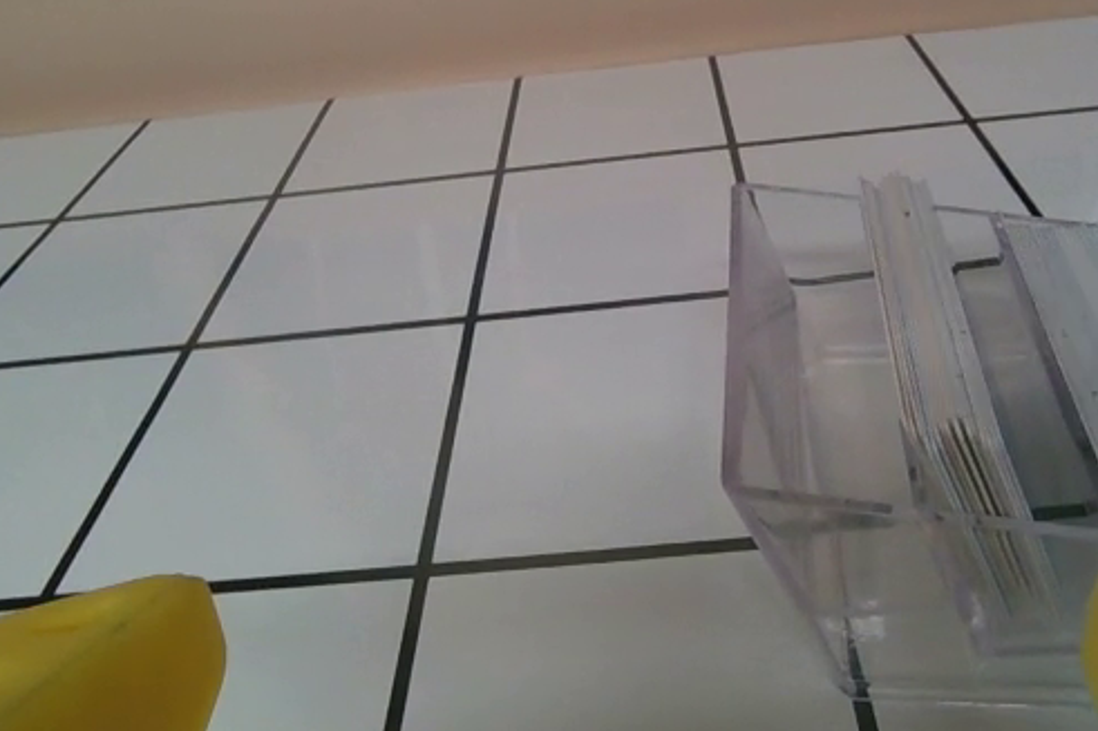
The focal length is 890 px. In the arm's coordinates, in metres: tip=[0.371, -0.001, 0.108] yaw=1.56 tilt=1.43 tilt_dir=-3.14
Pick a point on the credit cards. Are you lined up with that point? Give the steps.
Credit cards: pixel (951, 383)
Where the gripper would land if lowered vertically: below the picture
Error right in the picture ≈ 0.054 m
Error up in the picture ≈ 0.071 m
Picture right, in the arm's axes = (cos(yaw), sin(yaw)) = (cos(1.56), sin(1.56)) = (0.011, 1.000)
Picture up, in the arm's axes = (-sin(yaw), cos(yaw)) = (-1.000, 0.011)
Move = error right × picture right + error up × picture up = 0.054 × (0.011, 1.000) + 0.071 × (-1.000, 0.011) = (-0.070, 0.055) m
Target = tip + move = (0.371, -0.001) + (-0.070, 0.055) = (0.301, 0.054) m
Distance to move = √((-0.070)² + 0.055²) = 0.089 m
Lined up (within 0.02 m)? 0.089 ≥ 0.02, so no
